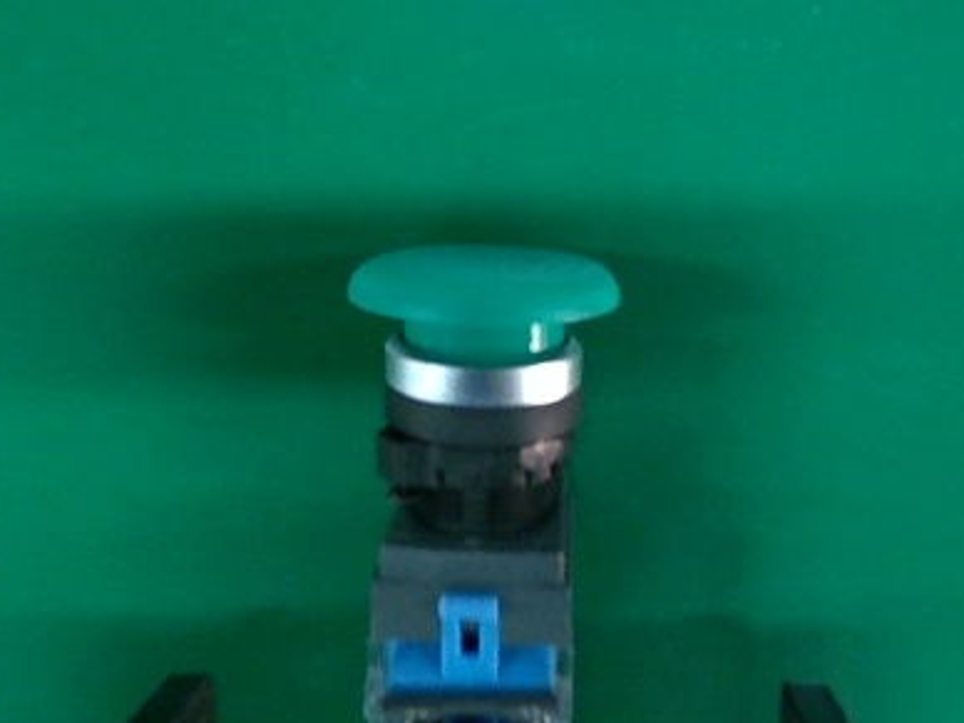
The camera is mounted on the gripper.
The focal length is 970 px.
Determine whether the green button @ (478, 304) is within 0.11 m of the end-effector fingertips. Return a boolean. True
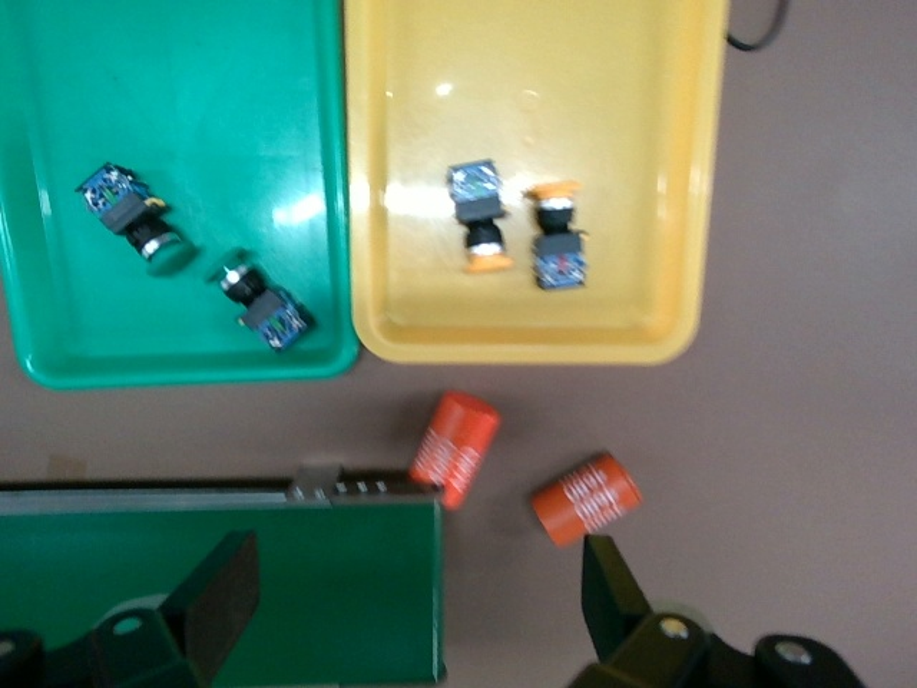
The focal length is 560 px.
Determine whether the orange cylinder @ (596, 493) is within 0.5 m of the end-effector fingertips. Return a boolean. True
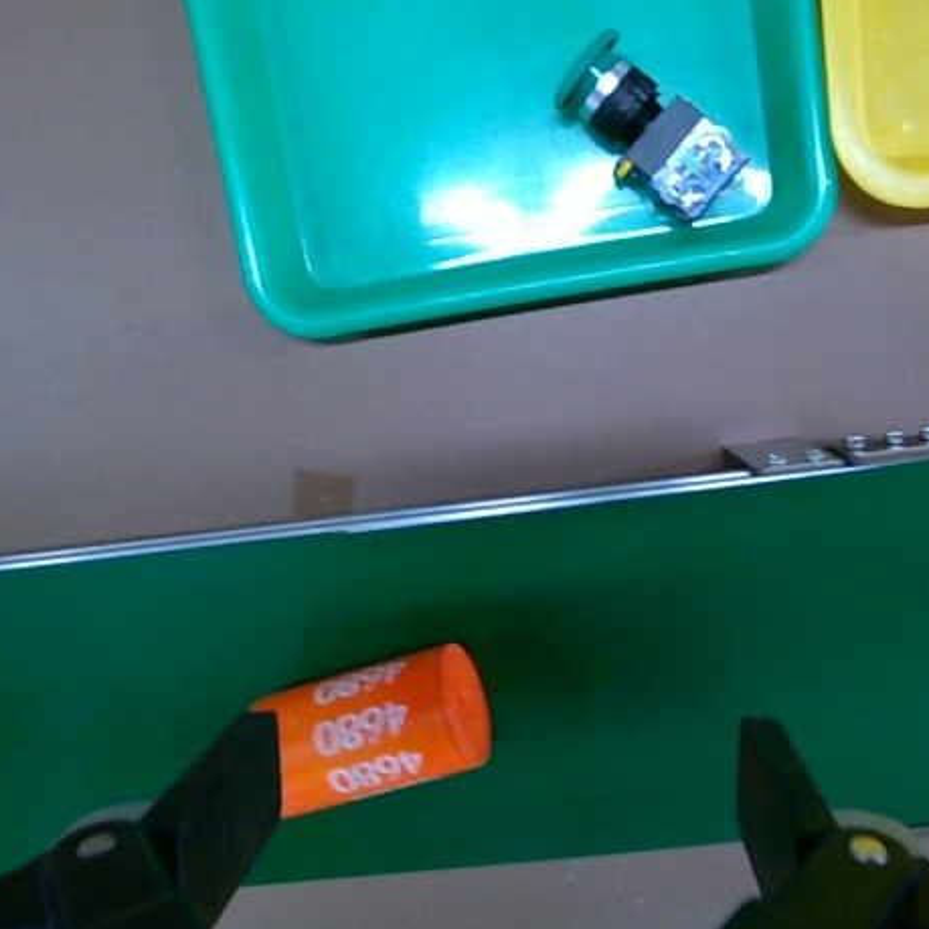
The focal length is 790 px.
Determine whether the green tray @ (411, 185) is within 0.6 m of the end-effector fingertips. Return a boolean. True
